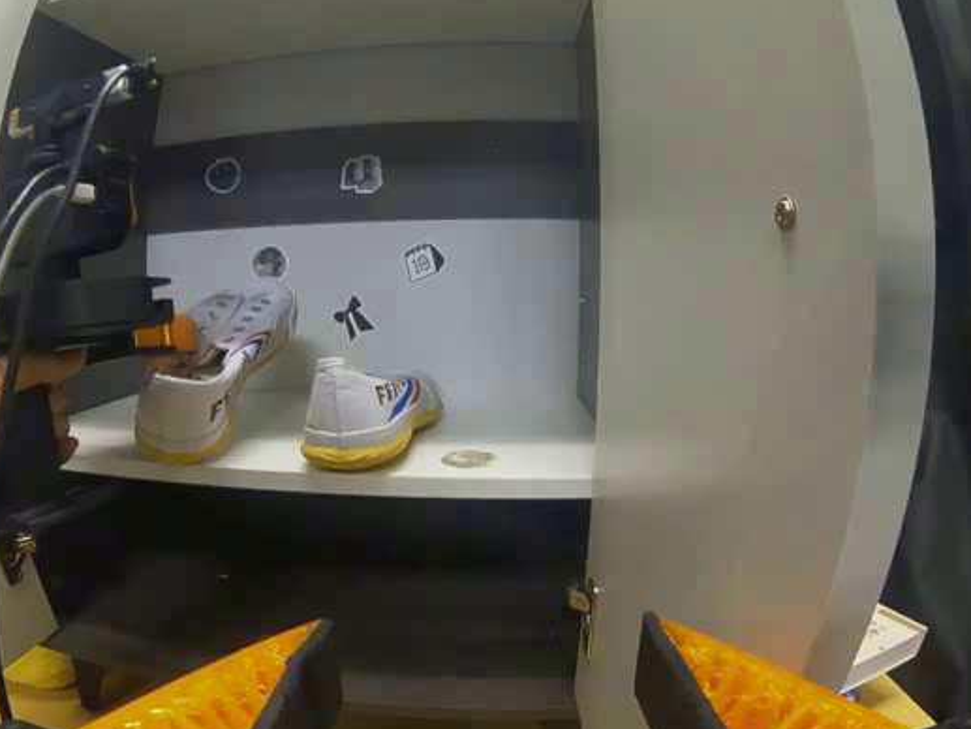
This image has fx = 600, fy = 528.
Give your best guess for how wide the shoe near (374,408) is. Around 0.072 m across.
